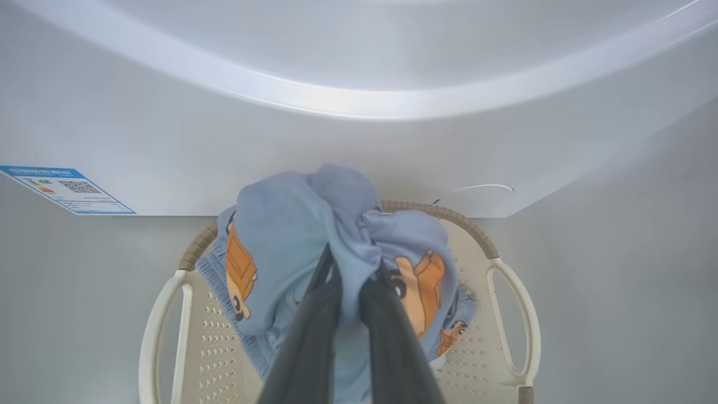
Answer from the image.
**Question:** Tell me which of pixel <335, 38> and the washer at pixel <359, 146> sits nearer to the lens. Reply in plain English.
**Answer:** Measured from the camera, the closer of pixel <335, 38> and the washer at pixel <359, 146> is pixel <335, 38>.

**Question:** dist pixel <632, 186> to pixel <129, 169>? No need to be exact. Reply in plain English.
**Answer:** In the real scene, pixel <632, 186> and pixel <129, 169> are separated by 31 inches, point to point.

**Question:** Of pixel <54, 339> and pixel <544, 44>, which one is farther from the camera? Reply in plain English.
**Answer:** Measured from the camera, the farther of pixel <544, 44> and pixel <54, 339> is pixel <54, 339>.

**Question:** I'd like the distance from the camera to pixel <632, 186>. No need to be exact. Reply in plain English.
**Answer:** The camera's distance to pixel <632, 186> comes out to 21 inches.

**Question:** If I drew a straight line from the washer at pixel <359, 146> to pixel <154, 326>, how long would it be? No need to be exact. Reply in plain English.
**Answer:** Pixel <154, 326> lies at a distance from the washer at pixel <359, 146> of about 8 inches.

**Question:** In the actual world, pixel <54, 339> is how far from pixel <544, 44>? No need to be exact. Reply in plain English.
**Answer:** Pixel <544, 44> lies at a distance from pixel <54, 339> of about 21 inches.

